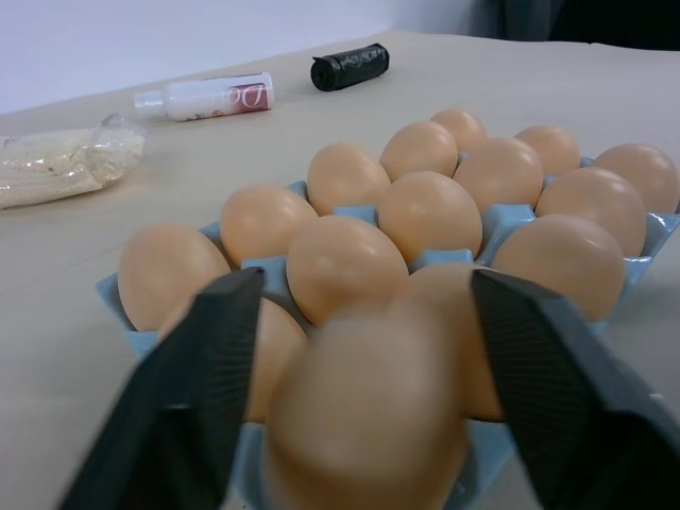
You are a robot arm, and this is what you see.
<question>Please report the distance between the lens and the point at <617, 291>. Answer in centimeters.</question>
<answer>Approximately 13.3 cm.</answer>
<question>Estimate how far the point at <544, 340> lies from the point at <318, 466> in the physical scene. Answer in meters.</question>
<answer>roughly 0.047 m</answer>
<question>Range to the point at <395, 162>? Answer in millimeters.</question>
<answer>It's about 201 mm away.</answer>
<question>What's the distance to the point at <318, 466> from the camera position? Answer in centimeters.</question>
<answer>Around 7.9 cm.</answer>
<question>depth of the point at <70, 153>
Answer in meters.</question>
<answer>Around 0.296 m.</answer>
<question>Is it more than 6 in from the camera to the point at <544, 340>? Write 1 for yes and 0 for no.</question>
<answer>0</answer>
